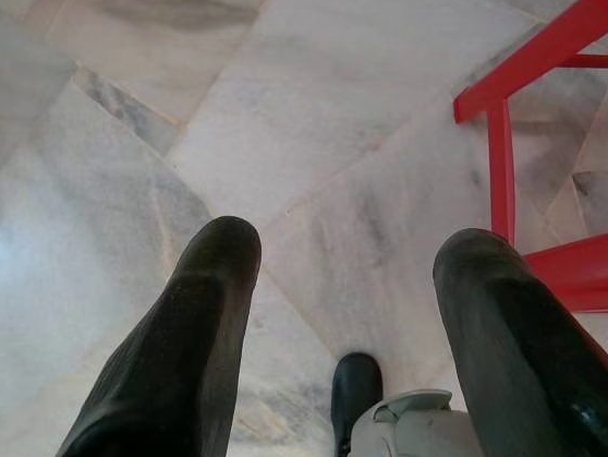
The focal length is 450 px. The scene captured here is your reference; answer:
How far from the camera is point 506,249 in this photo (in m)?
0.09

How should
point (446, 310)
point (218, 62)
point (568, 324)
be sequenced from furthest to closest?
point (218, 62)
point (446, 310)
point (568, 324)

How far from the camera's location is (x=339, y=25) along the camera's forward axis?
707mm

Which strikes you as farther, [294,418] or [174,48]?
[174,48]

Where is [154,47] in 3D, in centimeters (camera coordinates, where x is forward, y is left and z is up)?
(70.6, 23.7, 28.7)

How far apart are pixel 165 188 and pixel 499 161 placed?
47.5 cm

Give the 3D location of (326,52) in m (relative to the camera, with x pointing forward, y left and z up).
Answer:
(0.701, -0.035, 0.279)

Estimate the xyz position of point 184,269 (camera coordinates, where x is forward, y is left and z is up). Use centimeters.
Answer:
(8.0, 2.1, -0.7)

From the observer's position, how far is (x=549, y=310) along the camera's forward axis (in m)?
0.07

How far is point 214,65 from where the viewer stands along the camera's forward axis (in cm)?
70.0

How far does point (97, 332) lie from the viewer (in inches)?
25.81

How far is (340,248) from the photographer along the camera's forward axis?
25.97 inches

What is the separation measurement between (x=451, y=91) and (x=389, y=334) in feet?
1.27

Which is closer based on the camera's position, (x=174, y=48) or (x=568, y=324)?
(x=568, y=324)

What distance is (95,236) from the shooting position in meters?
0.67

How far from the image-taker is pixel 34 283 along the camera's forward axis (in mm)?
668

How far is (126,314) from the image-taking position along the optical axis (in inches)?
25.89

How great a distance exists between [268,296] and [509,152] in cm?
37.8

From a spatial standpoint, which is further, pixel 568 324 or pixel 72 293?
pixel 72 293

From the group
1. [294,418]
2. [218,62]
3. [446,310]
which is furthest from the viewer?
[218,62]

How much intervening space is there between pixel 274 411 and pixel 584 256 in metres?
0.45

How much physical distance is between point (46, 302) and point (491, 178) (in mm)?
659

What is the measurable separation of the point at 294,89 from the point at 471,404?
2.172 ft
